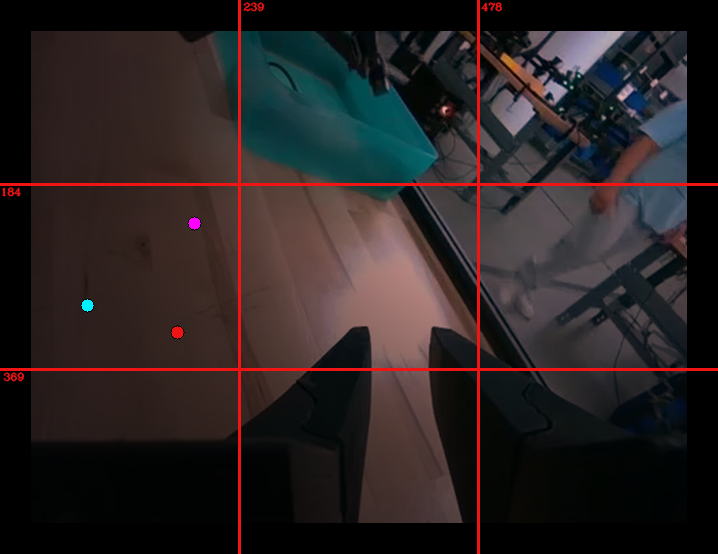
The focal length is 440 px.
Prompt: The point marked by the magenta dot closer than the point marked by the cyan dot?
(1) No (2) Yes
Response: (1)

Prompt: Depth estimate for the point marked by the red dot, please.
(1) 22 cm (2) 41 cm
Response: (1)

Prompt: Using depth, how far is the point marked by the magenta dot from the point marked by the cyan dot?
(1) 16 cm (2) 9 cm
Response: (2)

